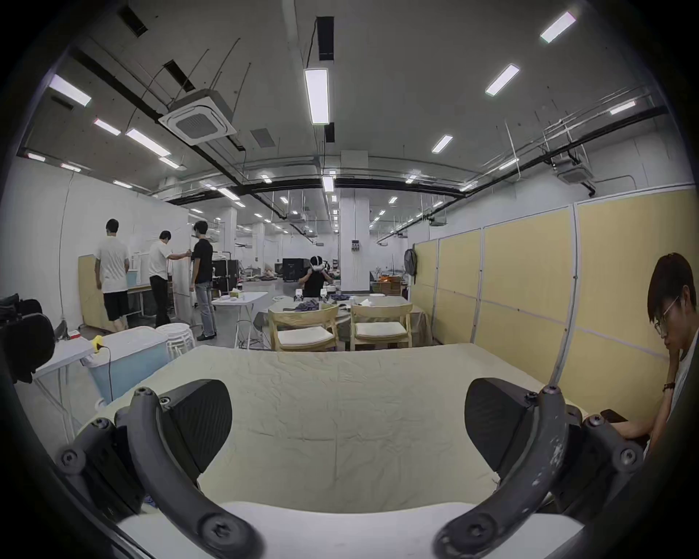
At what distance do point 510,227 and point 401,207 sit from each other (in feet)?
27.195

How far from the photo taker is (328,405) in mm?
740

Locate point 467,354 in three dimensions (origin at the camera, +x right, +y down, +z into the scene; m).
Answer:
(0.761, 0.479, 1.140)

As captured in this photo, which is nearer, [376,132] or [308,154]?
[376,132]

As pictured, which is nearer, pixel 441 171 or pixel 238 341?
pixel 238 341

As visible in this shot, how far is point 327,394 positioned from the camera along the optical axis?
817mm

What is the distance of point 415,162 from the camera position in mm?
7300

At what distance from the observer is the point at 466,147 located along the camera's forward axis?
5563 mm

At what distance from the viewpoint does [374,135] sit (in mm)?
5630

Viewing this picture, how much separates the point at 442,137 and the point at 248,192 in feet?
22.043

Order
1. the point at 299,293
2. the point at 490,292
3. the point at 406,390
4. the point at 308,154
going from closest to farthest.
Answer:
the point at 406,390
the point at 490,292
the point at 299,293
the point at 308,154

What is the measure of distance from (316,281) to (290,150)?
572.6 centimetres

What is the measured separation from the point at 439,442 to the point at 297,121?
22.573 feet

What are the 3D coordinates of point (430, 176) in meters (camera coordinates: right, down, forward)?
(3.354, -4.326, 7.506)

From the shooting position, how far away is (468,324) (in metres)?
1.832

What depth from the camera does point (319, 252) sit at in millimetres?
9026

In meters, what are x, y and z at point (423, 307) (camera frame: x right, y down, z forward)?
(1.138, 0.420, 3.035)

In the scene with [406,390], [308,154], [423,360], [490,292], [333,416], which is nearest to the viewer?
[333,416]

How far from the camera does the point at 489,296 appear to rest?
60.96 inches

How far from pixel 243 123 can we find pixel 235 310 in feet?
17.684

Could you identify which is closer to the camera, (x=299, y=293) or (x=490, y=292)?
(x=490, y=292)

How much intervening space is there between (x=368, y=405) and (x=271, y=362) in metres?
0.643

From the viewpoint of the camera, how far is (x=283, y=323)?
1439 mm
